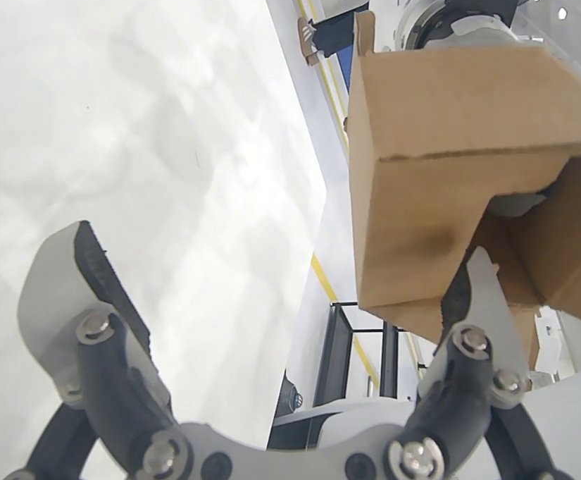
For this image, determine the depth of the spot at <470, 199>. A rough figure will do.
approximately 10 centimeters
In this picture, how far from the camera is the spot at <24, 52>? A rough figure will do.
approximately 19 centimeters
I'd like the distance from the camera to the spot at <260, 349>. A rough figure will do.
approximately 41 centimeters
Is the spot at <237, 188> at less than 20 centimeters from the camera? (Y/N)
N
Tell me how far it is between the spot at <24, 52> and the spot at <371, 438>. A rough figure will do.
approximately 26 centimeters
